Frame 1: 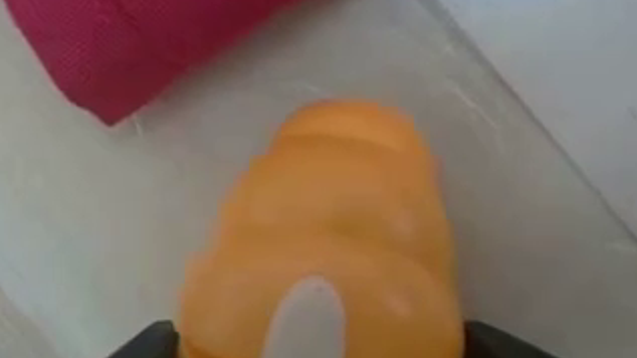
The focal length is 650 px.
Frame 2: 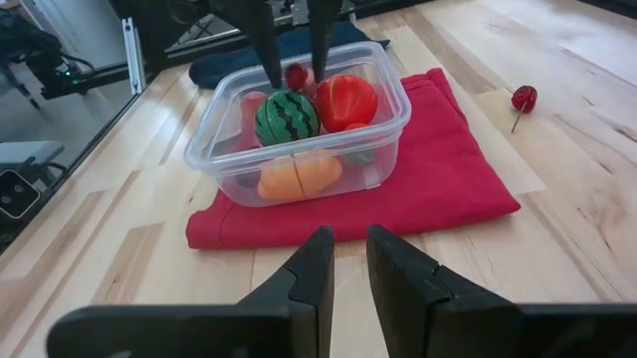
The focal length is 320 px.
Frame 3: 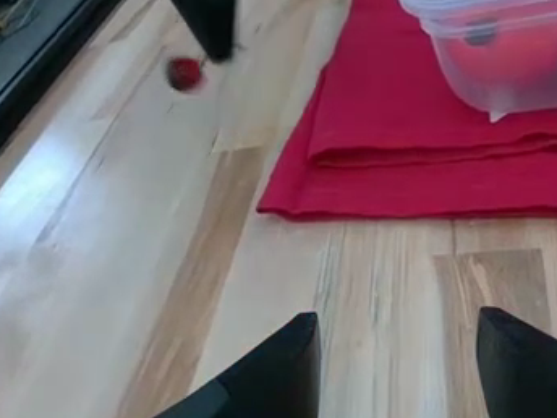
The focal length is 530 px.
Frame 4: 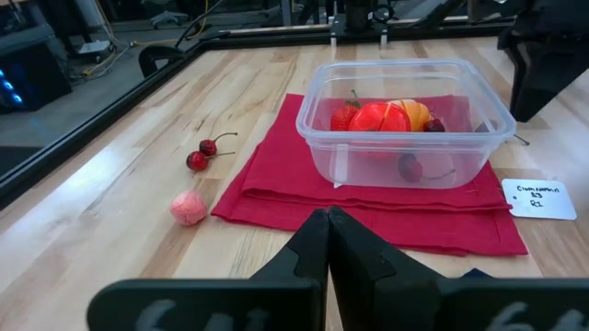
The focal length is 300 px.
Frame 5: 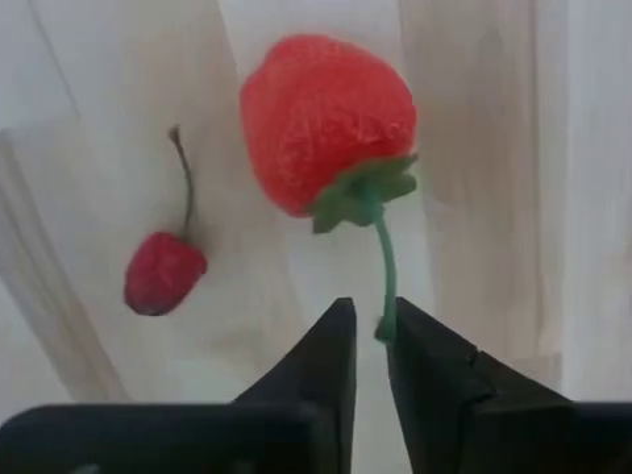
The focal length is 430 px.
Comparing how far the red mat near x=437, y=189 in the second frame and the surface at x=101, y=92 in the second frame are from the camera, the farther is the surface at x=101, y=92 in the second frame.
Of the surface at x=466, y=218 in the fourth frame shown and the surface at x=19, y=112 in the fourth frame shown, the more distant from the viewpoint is the surface at x=19, y=112 in the fourth frame shown.
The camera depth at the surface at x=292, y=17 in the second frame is 0.66 m.
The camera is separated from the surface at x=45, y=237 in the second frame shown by 0.33 m.
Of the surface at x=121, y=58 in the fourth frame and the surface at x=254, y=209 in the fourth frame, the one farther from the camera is the surface at x=121, y=58 in the fourth frame.
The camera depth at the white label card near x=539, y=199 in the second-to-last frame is 0.26 m.
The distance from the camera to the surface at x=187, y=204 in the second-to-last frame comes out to 0.27 m.
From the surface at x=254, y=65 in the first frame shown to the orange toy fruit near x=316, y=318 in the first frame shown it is 0.04 m.
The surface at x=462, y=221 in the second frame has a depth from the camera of 0.22 m.
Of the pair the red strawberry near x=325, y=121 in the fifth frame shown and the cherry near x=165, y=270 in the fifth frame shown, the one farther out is the cherry.
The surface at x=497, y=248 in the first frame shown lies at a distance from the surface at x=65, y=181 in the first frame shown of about 0.07 m.
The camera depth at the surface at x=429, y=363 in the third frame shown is 0.17 m.
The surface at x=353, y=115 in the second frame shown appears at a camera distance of 0.30 m.
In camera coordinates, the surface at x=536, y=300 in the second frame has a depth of 0.18 m.
